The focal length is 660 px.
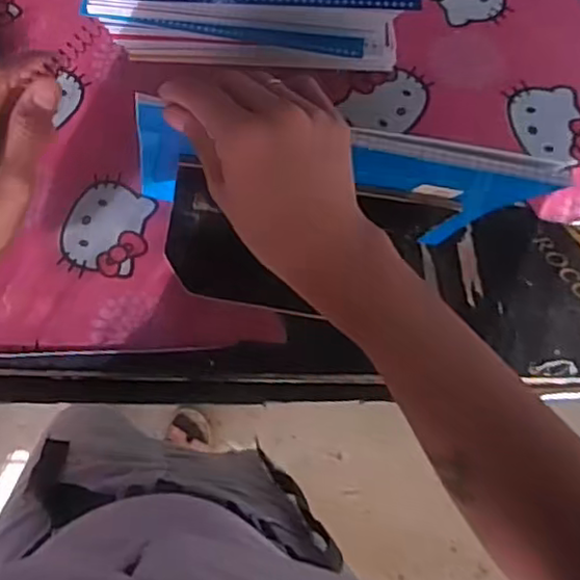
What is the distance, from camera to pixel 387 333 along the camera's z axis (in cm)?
38.3

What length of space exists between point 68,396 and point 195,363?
11.3 centimetres

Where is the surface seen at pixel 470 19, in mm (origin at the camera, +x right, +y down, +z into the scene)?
(177, -270, 672)

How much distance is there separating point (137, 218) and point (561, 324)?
0.359 meters

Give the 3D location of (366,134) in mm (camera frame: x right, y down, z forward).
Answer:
(43, -91, 395)

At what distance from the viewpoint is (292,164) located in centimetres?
33.9

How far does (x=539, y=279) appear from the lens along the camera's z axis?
637mm

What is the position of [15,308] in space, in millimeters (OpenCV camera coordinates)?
(-230, 18, 540)

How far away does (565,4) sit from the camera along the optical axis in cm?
69.8

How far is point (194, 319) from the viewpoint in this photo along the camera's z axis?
0.573 m

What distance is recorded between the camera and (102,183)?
0.571 m

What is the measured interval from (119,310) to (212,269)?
0.086 metres

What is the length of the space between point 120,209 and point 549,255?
37.1 centimetres

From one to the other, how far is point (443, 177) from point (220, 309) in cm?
20.8

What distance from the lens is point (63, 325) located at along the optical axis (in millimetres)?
549

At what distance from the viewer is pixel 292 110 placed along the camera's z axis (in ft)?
1.121

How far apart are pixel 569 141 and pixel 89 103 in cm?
44.0

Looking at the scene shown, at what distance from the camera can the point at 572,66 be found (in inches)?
26.96
